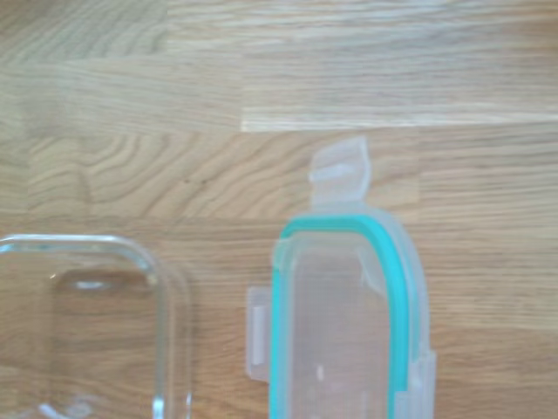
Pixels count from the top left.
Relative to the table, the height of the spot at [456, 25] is 0cm.
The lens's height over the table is 27cm.
